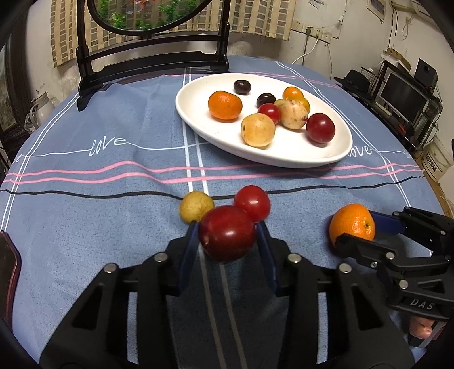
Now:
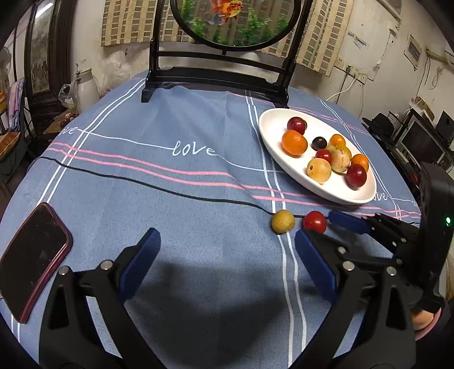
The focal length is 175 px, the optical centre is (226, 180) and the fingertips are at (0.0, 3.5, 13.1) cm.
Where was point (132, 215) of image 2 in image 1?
[50, 226]
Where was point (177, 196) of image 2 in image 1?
[85, 198]
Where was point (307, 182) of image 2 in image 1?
[235, 148]
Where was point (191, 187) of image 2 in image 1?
[99, 186]
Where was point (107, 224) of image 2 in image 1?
[36, 238]
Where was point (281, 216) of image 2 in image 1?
[186, 200]
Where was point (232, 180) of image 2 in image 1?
[135, 168]
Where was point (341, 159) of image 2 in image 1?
[292, 110]
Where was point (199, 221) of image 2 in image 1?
[102, 223]
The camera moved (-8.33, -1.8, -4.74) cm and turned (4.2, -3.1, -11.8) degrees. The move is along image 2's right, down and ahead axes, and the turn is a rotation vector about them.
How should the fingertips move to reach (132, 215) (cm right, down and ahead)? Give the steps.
Match in image 1: (50, 226)
Lens distortion: too large to triangulate
Depth ≈ 16.0 cm
Right of the camera ≈ -9.7 cm
Down from the camera ≈ 3.6 cm
Offset = (right, down, depth) - fingertips = (-9.7, 3.6, 16.0) - (0.0, 3.5, 13.1) = (-9.7, 0.1, 2.9) cm
Would the fingertips close on that exact spot? no
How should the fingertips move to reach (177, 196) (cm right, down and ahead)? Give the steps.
Match in image 1: (85, 198)
Lens distortion: too large to triangulate
Depth ≈ 18.8 cm
Right of the camera = (x - centre x) · depth / focal length = (177 - 226) · 18.8 / 175 = -5.3 cm
Down from the camera = (y - centre y) · depth / focal length = (196 - 180) · 18.8 / 175 = 1.7 cm
Offset = (right, down, depth) - fingertips = (-5.3, 1.7, 18.8) - (0.0, 3.5, 13.1) = (-5.3, -1.8, 5.7) cm
Would the fingertips close on that exact spot? no
